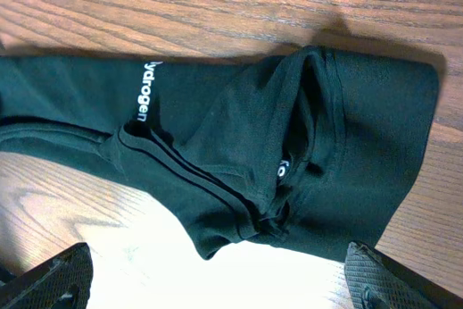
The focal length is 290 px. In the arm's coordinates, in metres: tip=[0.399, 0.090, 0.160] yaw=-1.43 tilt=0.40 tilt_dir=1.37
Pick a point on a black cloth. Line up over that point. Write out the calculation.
Black cloth: pixel (271, 146)
Going straight down, the gripper lands at: (281, 163)
Error right in the picture ≈ -0.007 m
Error up in the picture ≈ 0.012 m
Picture right, in the arm's axes = (cos(yaw), sin(yaw)) = (cos(-1.43), sin(-1.43)) = (0.140, -0.990)
Picture up, in the arm's axes = (-sin(yaw), cos(yaw)) = (0.990, 0.140)
Move = error right * picture right + error up * picture up = -0.007 * (0.140, -0.990) + 0.012 * (0.990, 0.140) = (0.011, 0.009) m
Goal = tip + move = (0.399, 0.090) + (0.011, 0.009) = (0.410, 0.099) m
Distance to move = sqrt(0.011^2 + 0.009^2) = 0.014 m
Already lined up (within 0.02 m)? 0.014 < 0.02, so yes
